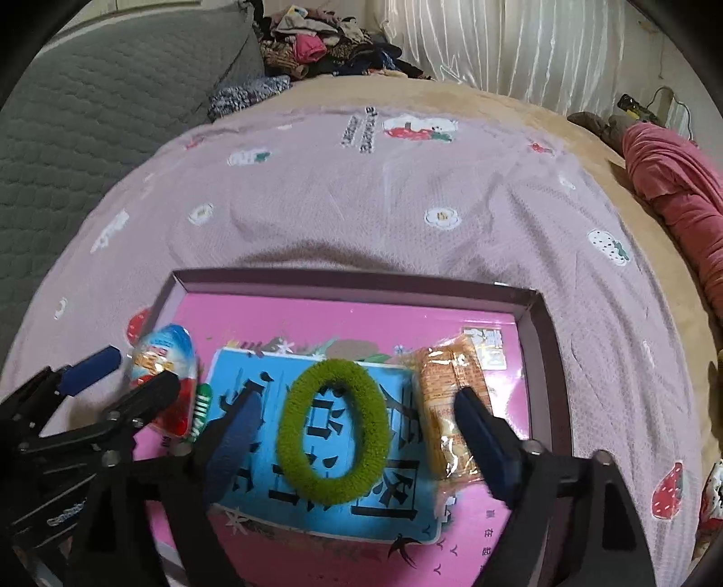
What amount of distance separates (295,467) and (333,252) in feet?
0.540

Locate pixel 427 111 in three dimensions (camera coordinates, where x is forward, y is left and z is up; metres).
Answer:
(0.497, -0.158, 0.471)

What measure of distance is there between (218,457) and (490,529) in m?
0.157

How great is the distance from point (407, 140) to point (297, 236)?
0.907 ft

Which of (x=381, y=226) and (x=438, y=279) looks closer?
(x=438, y=279)

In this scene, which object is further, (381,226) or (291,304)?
(381,226)

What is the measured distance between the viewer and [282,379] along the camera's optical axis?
17.9cm

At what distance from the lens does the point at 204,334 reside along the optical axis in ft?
0.656

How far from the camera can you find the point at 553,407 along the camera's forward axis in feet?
0.463

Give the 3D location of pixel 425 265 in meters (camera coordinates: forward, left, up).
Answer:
(0.220, -0.054, 0.041)

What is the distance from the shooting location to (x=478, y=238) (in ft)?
0.766

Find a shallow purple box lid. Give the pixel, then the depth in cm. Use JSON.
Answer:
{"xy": [352, 277], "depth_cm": 19.5}

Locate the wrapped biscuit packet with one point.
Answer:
(447, 407)

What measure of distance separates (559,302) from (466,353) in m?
0.123

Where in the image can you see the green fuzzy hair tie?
[333, 433]

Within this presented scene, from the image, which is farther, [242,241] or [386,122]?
[386,122]

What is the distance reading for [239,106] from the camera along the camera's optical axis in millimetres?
676

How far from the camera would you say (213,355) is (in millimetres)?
191

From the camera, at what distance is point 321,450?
0.502ft

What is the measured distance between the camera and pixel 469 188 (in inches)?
11.05
